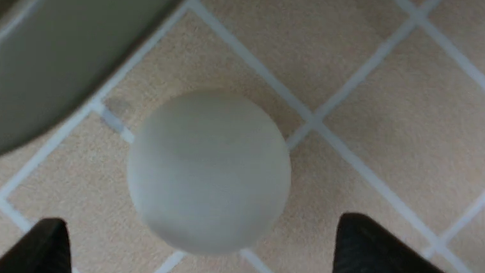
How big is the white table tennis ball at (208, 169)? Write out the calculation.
True span ≈ 3.6 cm
Opposite edges: (208, 91), (208, 253)
Apparent span = 253 − 91 = 162 px
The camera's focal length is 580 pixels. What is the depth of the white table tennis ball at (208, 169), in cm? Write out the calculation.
Distance = focal length × true span / apparent span = 580 × 3.6 / 162 = 12.9 cm
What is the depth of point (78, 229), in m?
0.162
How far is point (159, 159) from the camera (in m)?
0.127
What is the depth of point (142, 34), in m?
0.064
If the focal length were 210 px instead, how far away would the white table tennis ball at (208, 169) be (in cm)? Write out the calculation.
Distance = focal length × true span / apparent span = 210 × 3.6 / 162 = 4.7 cm
